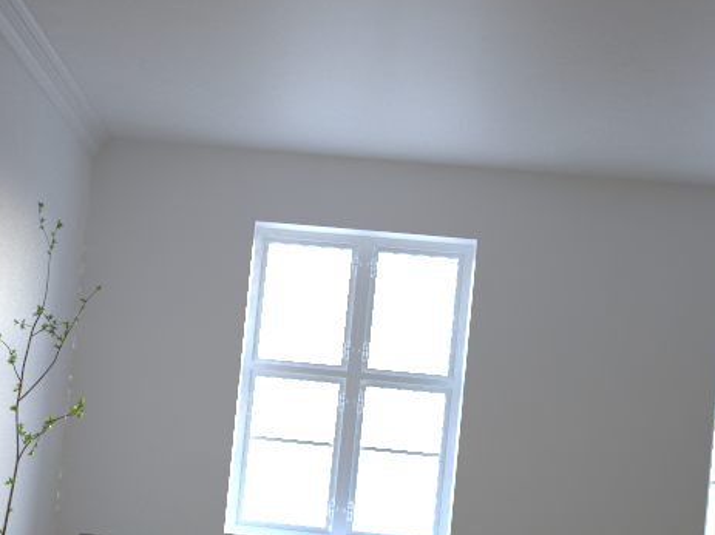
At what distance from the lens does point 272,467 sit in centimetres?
758

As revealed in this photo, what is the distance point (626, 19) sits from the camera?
5133mm

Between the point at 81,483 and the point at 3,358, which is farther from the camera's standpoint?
the point at 81,483

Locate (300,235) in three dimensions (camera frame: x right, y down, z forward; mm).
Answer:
(-323, -179, 7725)

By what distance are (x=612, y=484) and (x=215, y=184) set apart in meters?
2.67

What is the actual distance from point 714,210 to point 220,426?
2869mm

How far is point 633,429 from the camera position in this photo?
24.2 ft

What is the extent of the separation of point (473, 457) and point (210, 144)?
2.21m

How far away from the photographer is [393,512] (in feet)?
24.8

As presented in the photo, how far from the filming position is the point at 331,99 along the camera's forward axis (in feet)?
21.2

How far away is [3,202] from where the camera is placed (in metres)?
5.69

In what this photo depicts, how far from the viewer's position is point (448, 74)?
5946 millimetres

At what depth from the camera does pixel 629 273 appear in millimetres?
7516

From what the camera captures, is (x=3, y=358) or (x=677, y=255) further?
(x=677, y=255)

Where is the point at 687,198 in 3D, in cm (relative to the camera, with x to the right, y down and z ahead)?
(174, -36, 758)

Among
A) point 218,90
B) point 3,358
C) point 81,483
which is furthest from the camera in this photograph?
point 81,483

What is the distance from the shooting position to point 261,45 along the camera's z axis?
18.8 feet

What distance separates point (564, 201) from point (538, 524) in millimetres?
1740

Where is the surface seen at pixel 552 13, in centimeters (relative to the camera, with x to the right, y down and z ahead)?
(69, -90, 512)

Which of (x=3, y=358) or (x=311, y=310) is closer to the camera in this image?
(x=3, y=358)

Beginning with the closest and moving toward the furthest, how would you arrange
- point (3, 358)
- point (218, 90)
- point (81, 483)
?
1. point (3, 358)
2. point (218, 90)
3. point (81, 483)

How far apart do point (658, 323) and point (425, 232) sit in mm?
1321

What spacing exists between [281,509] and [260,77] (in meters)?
2.57
